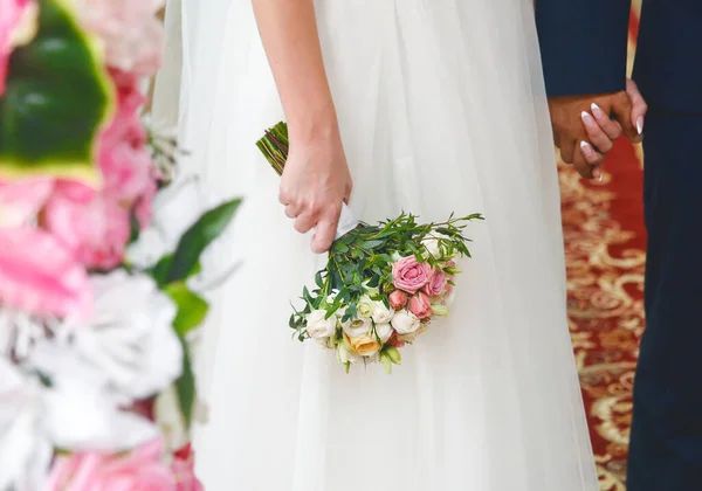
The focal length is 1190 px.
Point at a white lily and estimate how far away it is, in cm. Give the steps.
Position in the image: (129, 336)
Opposite edges: (105, 275), (151, 394)
Size in pixels = sqrt((151 - 105)**2 + (394 - 275)**2) = 128 px
Real size ~ 8.3 cm
Depth = focal length * real size / size in pixels = 1190 * 8.3 / 128 = 77.2 cm
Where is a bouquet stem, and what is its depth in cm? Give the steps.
Position in the image: (277, 163)
Opposite edges: (266, 130), (351, 229)
Size in pixels = sqrt((351 - 266)**2 + (229 - 130)**2) = 130 px
Real size ~ 15.7 cm
Depth = focal length * real size / size in pixels = 1190 * 15.7 / 130 = 143.7 cm
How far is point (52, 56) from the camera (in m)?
0.749
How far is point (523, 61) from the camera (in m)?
1.617
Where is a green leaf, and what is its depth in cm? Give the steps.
Position in the image: (186, 386)
Opposite edges: (181, 338), (187, 427)
Size in pixels = sqrt((187 - 181)**2 + (427 - 338)**2) = 89 px
Real size ~ 6.0 cm
Depth = focal length * real size / size in pixels = 1190 * 6.0 / 89 = 80.2 cm
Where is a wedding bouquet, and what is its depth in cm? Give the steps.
Position in the image: (377, 279)
Opposite edges: (283, 123), (412, 340)
Size in pixels = sqrt((412 - 283)**2 + (340 - 123)**2) = 252 px
Real size ~ 28.8 cm
Depth = focal length * real size / size in pixels = 1190 * 28.8 / 252 = 136.0 cm
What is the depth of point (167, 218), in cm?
81.5
